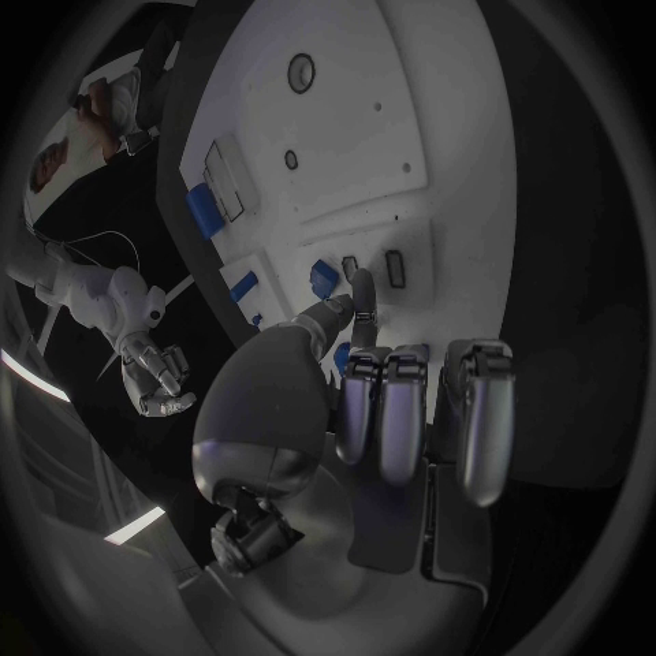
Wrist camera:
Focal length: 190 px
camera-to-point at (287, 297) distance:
9 inches
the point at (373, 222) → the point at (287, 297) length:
6 inches
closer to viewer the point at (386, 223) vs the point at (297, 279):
the point at (386, 223)
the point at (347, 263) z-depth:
5 inches
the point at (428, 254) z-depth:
4 inches
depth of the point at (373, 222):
5 inches
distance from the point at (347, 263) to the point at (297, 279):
3 inches
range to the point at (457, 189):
3 inches
